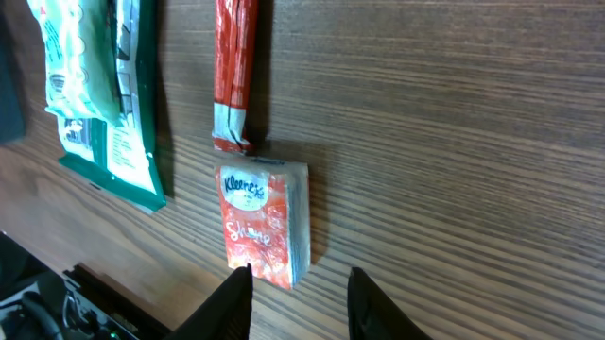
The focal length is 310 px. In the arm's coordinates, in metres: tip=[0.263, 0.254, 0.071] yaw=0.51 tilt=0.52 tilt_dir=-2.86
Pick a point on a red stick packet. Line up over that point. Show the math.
Red stick packet: at (228, 110)
Where the gripper would land: (375, 192)
Offset right in the picture ≈ -0.085 m
Offset up in the picture ≈ 0.040 m
Picture right, in the arm's axes = (cos(yaw), sin(yaw)) = (cos(0.51), sin(0.51)) = (0.873, 0.488)
Picture up, in the arm's axes = (-sin(yaw), cos(yaw)) = (-0.488, 0.873)
Move = offset right × picture right + offset up × picture up = -0.085 × (0.873, 0.488) + 0.040 × (-0.488, 0.873) = (-0.094, -0.007) m
Goal = tip + move = (0.263, 0.254) + (-0.094, -0.007) = (0.169, 0.247) m
Distance to move = √((-0.094)² + (-0.007)²) = 0.094 m
Already lined up (within 0.02 m)? 0.094 ≥ 0.02, so no
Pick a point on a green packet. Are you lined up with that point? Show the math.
Green packet: at (110, 150)
Where the gripper would land: (375, 192)
Offset right in the picture ≈ -0.228 m
Offset up in the picture ≈ -0.003 m
Picture right, in the arm's axes = (cos(yaw), sin(yaw)) = (cos(0.51), sin(0.51)) = (0.873, 0.488)
Picture up, in the arm's axes = (-sin(yaw), cos(yaw)) = (-0.488, 0.873)
Move = offset right × picture right + offset up × picture up = -0.228 × (0.873, 0.488) + (-0.003) × (-0.488, 0.873) = (-0.198, -0.114) m
Goal = tip + move = (0.263, 0.254) + (-0.198, -0.114) = (0.065, 0.140) m
Distance to move = √((-0.198)² + (-0.114)²) = 0.228 m
Lined up (within 0.02 m)? 0.228 ≥ 0.02, so no
